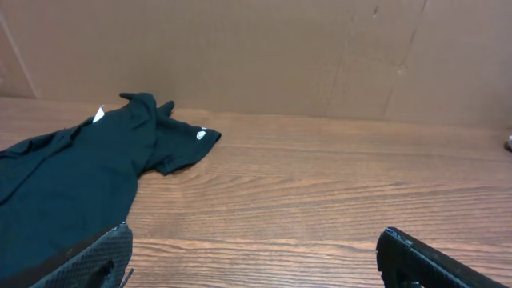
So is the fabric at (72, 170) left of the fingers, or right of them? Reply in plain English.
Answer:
In this image, the fabric at (72, 170) sits on the gripper's left.
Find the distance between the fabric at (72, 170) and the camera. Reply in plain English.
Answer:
The camera sees the fabric at (72, 170) at a depth of 31.8 cm.
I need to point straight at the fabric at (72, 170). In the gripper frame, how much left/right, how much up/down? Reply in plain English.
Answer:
The in-plane displacement from the gripper axis to the fabric at (72, 170) amounts to 22.8 cm left and 9.7 cm down.
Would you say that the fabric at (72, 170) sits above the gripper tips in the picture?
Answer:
Yes.
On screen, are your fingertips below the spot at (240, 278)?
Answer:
No.
